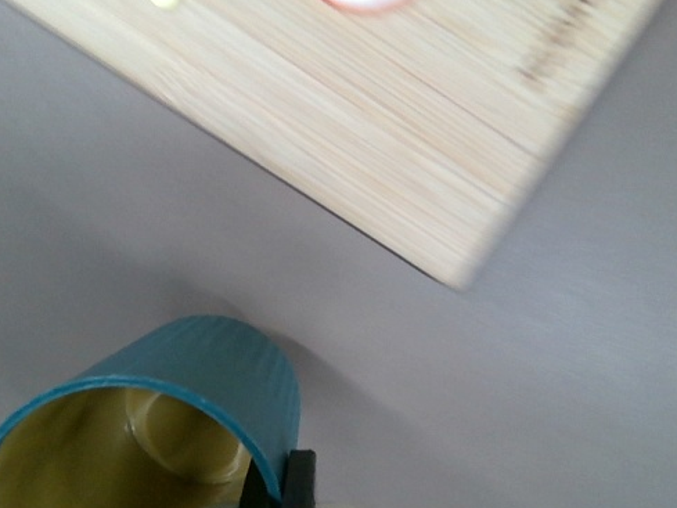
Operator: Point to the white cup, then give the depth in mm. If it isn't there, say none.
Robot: none
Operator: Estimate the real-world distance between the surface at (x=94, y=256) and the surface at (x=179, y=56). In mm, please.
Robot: 96 mm
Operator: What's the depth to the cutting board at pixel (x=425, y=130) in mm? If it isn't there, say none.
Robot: 225 mm
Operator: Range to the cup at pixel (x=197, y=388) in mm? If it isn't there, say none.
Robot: 134 mm
